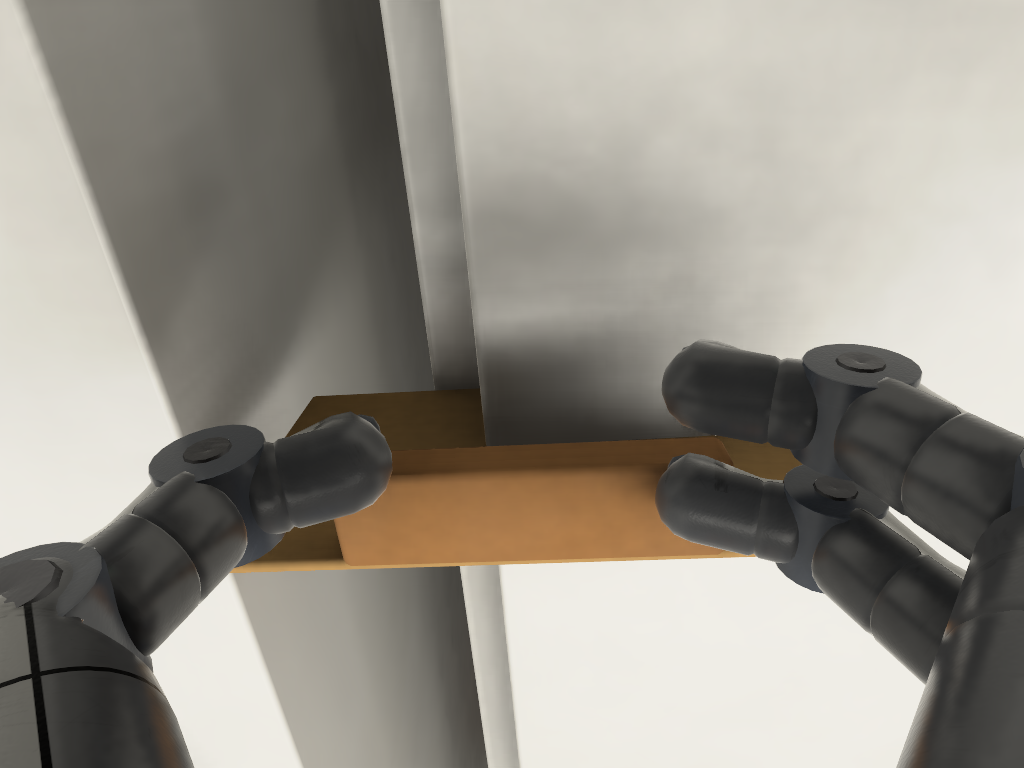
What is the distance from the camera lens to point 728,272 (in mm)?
151

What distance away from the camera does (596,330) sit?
0.519 ft

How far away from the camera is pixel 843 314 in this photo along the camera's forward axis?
15.6 centimetres

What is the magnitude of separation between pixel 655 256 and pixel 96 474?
16.1 centimetres

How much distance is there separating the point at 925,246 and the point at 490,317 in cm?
10.7

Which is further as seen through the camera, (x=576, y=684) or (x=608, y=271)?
(x=576, y=684)

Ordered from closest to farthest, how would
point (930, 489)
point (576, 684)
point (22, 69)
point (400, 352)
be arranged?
point (930, 489)
point (22, 69)
point (576, 684)
point (400, 352)

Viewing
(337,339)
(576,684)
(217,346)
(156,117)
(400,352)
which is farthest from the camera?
(400,352)

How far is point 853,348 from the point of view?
0.097 meters

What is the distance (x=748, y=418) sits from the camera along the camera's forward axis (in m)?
0.097

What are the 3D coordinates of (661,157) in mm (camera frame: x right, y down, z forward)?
(34, -52, 139)

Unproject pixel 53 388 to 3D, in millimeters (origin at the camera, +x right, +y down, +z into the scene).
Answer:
(-117, 1, 156)

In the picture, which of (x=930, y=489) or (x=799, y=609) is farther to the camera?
(x=799, y=609)

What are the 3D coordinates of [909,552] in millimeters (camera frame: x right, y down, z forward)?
(57, 24, 88)

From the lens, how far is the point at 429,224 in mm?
186

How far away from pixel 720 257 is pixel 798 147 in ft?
0.094

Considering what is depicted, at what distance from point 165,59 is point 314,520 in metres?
0.140

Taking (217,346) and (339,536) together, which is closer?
(339,536)

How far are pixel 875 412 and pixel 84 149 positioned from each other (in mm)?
161

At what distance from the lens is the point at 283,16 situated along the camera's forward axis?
0.253m

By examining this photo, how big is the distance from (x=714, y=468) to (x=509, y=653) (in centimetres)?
13.5

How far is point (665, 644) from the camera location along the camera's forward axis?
210 mm

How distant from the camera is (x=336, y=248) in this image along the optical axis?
30.5cm
